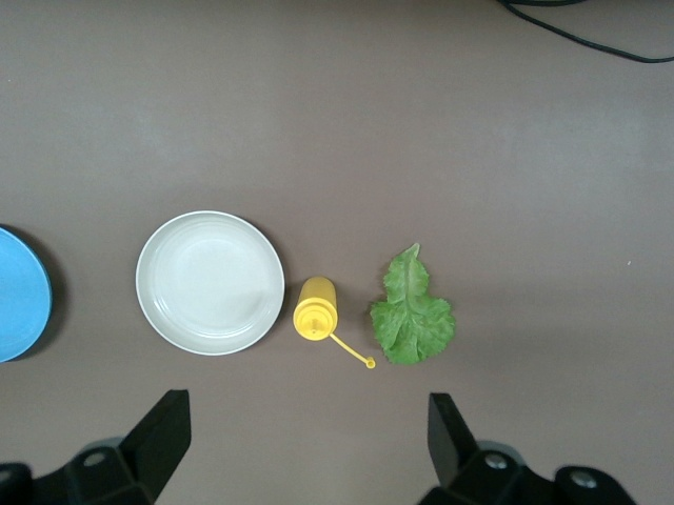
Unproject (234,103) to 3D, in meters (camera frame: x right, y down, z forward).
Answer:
(-0.139, -0.200, 0.538)

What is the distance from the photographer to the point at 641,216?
0.57 meters

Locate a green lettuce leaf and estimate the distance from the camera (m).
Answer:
[412, 316], 0.572 m

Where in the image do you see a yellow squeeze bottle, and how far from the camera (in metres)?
(315, 308), 0.431 metres

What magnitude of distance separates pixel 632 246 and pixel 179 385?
0.68m

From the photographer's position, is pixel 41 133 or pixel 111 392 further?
pixel 111 392

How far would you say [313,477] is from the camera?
61.4 centimetres

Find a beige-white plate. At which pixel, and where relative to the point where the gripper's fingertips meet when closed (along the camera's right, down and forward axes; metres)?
(211, 283), offset (-0.166, -0.019, 0.399)

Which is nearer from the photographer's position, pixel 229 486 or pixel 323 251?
pixel 323 251

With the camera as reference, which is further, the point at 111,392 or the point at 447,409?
the point at 111,392

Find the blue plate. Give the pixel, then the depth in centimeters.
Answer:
(19, 293), 55.0 centimeters

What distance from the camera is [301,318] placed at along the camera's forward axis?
1.411ft

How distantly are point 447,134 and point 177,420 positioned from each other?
508 mm

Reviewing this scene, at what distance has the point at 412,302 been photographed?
567 mm

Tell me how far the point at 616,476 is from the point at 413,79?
671 mm

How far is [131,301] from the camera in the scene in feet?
1.87

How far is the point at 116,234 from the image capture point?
557 millimetres

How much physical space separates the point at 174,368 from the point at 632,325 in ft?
2.21

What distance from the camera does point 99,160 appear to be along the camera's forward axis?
0.54 meters

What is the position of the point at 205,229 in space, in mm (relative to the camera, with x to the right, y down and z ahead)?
(-180, -33, 548)

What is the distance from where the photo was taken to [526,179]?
22.12 inches
